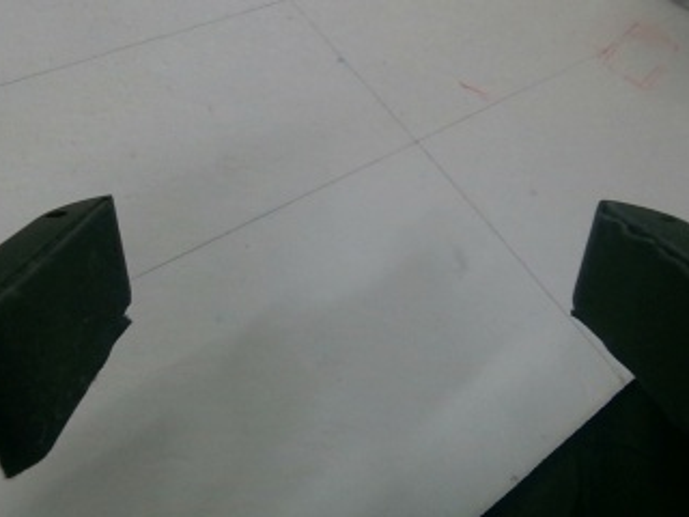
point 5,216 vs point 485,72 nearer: Point 5,216
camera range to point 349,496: 0.120 m
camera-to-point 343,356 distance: 0.137 m
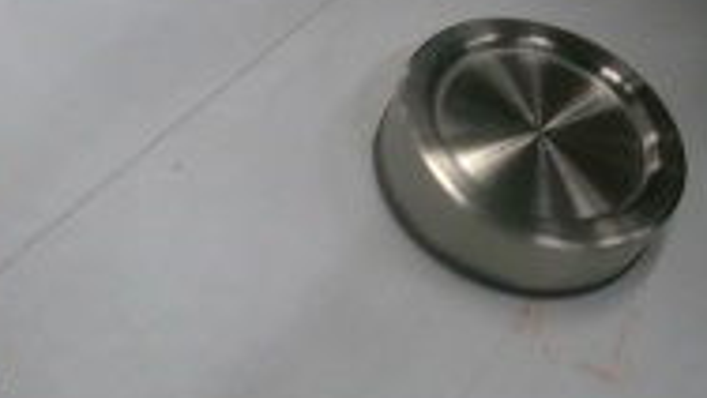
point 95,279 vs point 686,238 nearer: Point 95,279
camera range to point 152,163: 0.191 m
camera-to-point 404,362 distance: 0.174 m
